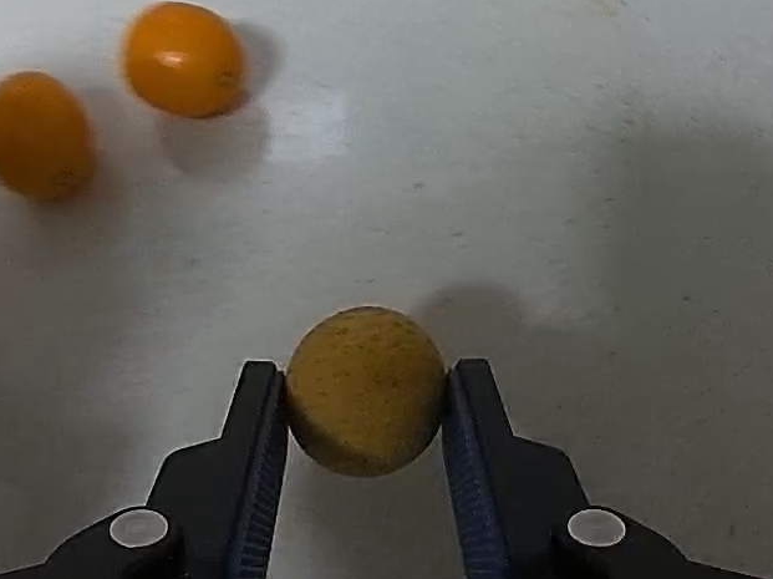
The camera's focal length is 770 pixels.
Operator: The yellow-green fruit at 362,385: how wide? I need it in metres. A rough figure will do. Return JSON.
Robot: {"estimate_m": 0.02}
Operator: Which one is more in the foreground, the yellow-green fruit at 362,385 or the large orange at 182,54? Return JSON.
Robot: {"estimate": "yellow-green fruit"}
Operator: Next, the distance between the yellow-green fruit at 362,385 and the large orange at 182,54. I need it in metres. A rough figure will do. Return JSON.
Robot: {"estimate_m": 0.11}
